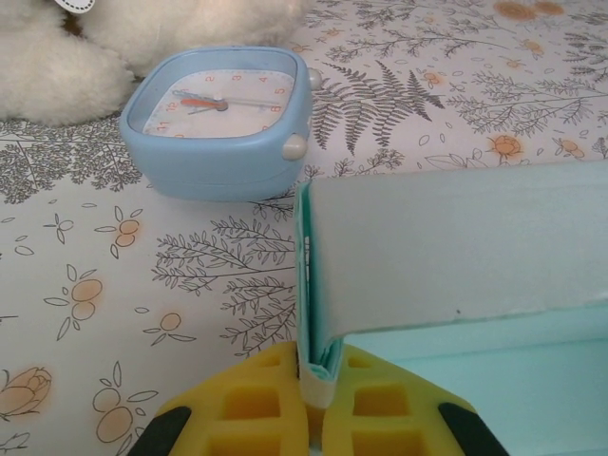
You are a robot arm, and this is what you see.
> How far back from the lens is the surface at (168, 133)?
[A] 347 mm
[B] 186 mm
B
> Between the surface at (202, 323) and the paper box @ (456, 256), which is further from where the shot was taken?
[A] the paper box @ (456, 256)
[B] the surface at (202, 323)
B
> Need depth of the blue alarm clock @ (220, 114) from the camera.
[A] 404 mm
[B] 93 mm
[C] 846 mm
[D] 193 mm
D
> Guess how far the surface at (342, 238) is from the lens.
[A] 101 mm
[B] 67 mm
B
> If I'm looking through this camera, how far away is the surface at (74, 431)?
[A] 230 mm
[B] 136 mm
B
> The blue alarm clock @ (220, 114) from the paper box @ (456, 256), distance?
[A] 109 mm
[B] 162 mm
B
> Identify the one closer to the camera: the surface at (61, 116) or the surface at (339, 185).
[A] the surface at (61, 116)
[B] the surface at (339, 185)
B
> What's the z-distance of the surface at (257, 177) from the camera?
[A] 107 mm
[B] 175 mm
B
